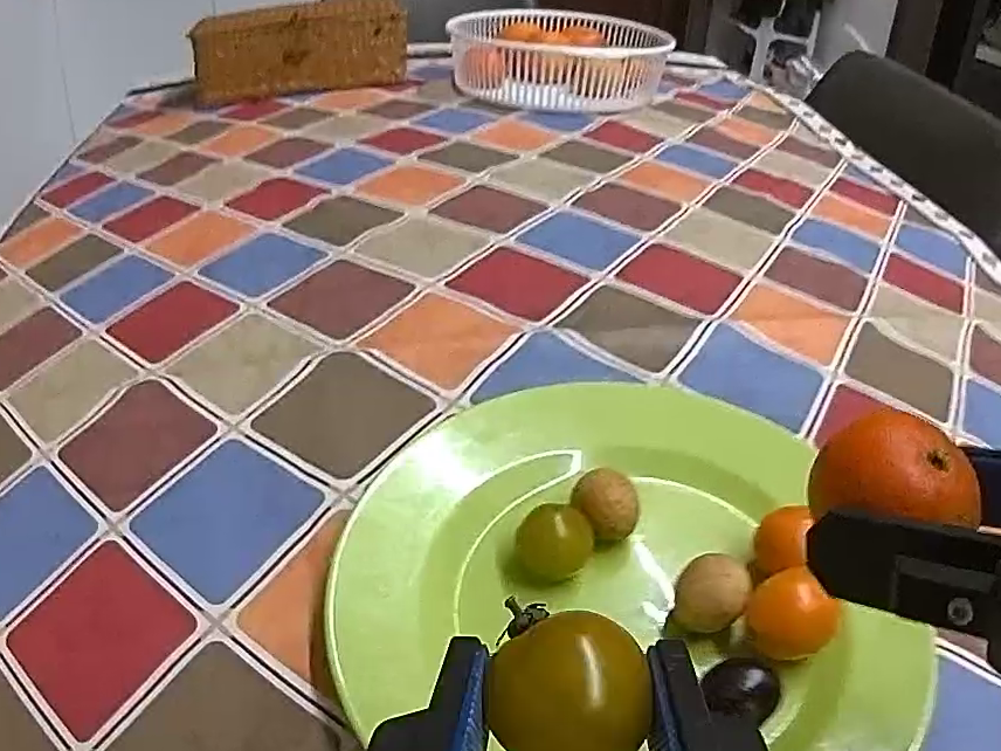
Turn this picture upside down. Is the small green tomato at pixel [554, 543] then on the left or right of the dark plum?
right
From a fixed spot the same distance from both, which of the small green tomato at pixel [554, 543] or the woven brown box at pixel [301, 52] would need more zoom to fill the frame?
the small green tomato
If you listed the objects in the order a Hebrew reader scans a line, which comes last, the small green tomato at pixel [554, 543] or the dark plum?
the small green tomato
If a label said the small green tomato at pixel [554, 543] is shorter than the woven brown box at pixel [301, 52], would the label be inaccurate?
no
